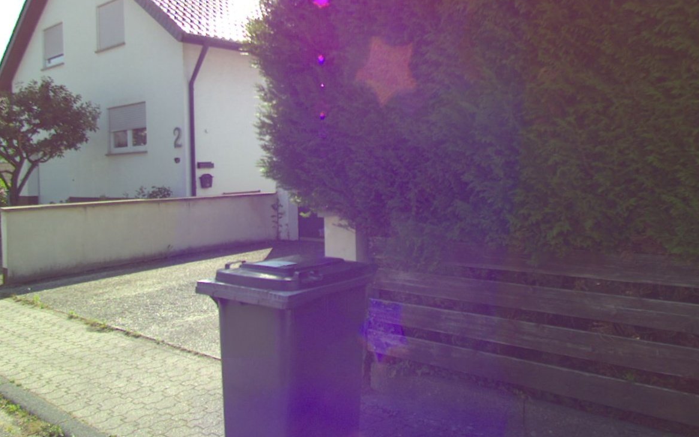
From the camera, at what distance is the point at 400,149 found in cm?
365

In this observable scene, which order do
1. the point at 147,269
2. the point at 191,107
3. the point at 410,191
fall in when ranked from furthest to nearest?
the point at 191,107
the point at 147,269
the point at 410,191

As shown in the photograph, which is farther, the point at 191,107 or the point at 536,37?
the point at 191,107

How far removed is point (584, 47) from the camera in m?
2.80

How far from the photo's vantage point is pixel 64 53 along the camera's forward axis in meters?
17.0

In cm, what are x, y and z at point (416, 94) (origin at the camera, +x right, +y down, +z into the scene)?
(38, -69, 340)

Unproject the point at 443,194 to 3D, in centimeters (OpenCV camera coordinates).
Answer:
(53, -14, 346)

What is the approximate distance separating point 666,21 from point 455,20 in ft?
3.17

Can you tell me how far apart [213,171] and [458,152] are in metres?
11.4

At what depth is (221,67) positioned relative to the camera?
14.2 metres

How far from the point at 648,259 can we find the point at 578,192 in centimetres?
43

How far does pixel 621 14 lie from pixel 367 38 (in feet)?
4.54

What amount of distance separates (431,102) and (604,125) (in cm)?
93

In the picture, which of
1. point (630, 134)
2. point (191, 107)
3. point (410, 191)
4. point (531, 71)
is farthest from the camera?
point (191, 107)

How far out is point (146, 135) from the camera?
14394 mm

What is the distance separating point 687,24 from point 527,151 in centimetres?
88

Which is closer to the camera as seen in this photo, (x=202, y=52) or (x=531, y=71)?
(x=531, y=71)

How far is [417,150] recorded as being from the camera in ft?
11.7

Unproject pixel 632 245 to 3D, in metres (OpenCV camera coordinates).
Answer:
(1.34, 0.12, 2.95)

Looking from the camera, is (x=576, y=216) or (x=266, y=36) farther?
(x=266, y=36)

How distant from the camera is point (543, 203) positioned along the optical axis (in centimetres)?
315

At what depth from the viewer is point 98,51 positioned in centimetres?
1587

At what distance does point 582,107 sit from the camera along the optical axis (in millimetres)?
2956
